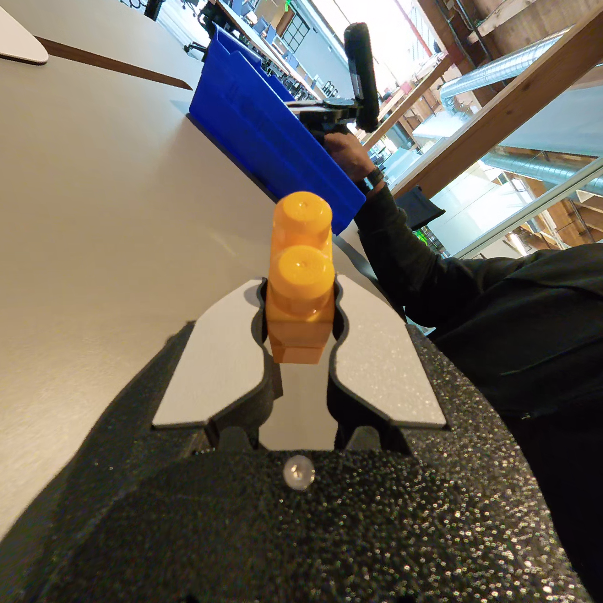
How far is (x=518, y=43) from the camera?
367.6 centimetres

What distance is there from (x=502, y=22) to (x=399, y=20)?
2170 millimetres

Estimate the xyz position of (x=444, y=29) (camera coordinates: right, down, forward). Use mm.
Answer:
(2432, -4627, 4311)

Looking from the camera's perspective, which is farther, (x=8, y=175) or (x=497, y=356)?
(x=497, y=356)

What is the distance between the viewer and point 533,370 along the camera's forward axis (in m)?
0.301

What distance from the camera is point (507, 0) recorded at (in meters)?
3.316

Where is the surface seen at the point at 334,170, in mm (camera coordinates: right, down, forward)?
(48, -193, 372)

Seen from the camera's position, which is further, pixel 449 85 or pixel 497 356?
pixel 449 85

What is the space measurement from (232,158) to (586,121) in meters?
4.222

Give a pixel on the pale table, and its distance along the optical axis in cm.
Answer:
(98, 195), 17.5 cm

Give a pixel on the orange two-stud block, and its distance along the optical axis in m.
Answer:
[301,280], 0.096 m

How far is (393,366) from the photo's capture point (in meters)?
0.079

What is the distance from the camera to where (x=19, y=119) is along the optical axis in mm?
165

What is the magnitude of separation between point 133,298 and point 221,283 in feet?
0.231

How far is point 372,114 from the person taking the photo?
1.298 feet

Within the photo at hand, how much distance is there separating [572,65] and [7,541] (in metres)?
2.154

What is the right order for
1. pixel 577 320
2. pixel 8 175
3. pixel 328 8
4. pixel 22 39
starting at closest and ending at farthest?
pixel 8 175 → pixel 22 39 → pixel 577 320 → pixel 328 8

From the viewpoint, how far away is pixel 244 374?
75 mm

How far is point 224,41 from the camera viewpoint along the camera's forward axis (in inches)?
13.34
